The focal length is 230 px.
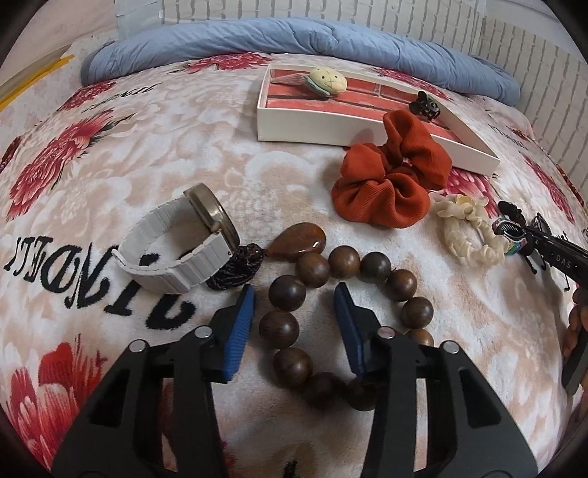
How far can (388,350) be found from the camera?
63 mm

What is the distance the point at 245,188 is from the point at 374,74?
1.913 feet

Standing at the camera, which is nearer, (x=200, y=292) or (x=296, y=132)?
(x=200, y=292)

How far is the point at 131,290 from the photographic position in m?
0.106

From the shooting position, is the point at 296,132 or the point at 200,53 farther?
the point at 200,53

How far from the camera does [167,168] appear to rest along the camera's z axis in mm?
172

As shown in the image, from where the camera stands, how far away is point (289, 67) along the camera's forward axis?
32.1 centimetres

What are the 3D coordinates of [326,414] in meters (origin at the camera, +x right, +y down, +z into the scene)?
(0.015, 0.083, 0.079)

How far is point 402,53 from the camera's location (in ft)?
1.830

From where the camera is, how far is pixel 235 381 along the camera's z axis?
87mm

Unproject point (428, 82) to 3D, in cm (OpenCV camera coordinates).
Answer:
(52.9, -59.8, 62.7)

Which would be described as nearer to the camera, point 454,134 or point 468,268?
point 468,268

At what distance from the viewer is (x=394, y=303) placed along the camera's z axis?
0.393 ft

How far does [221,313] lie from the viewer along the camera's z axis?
0.291ft

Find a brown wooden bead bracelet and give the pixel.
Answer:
(349, 265)

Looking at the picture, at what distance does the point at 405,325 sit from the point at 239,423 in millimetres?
100

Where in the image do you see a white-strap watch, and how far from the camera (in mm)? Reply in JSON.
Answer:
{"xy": [176, 239], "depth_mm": 134}

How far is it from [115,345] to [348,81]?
472mm
